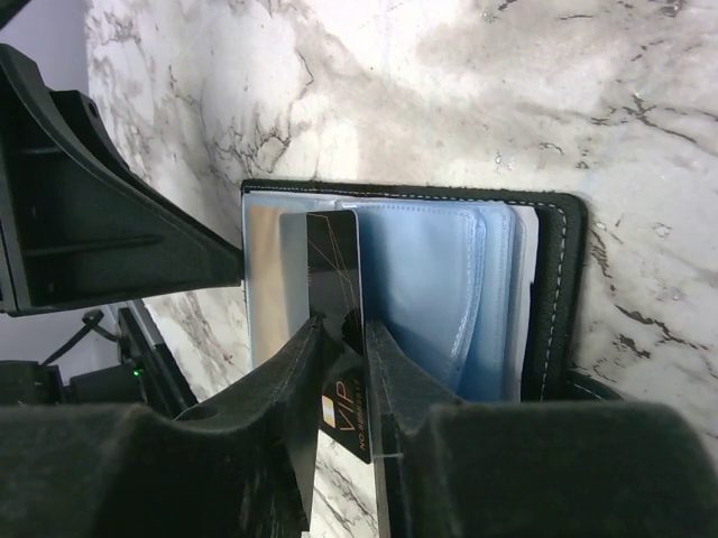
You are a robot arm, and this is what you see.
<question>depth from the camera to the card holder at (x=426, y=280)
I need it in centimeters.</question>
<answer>12.6</answer>
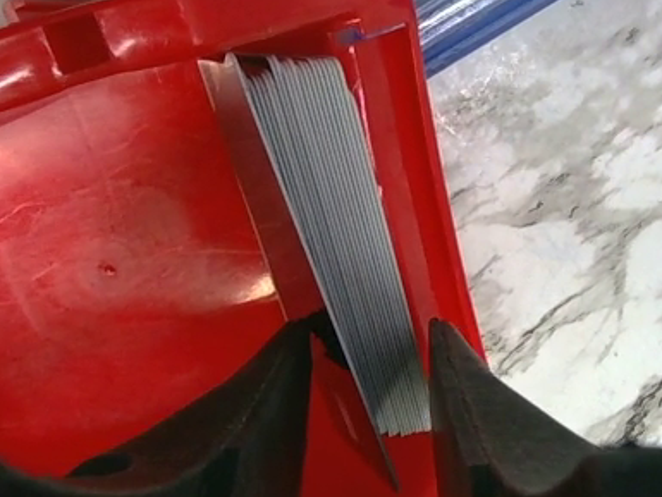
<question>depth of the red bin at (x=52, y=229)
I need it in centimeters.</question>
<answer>17.9</answer>
